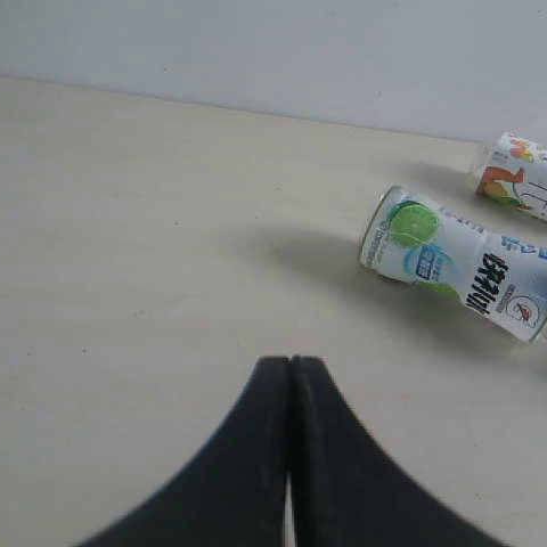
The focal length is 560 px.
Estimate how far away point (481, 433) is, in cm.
34.3
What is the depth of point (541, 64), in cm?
66.9
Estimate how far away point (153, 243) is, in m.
0.431
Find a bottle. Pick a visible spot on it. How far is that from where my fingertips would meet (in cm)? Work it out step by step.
Where the fingertips would meet: pixel (297, 397), depth ~ 12.0 cm
Bottle: pixel (528, 287), depth ~ 37.4 cm
Ahead = object depth - fingertip depth = 37.4 - 12.0 = 25.4 cm
Right of the fingertips ~ 15.6 cm
Down from the fingertips ~ -0.5 cm
Total distance = sqrt(ahead**2 + right**2 + down**2) = sqrt(25.4**2 + 15.6**2 + (-0.5)**2) = 29.8 cm
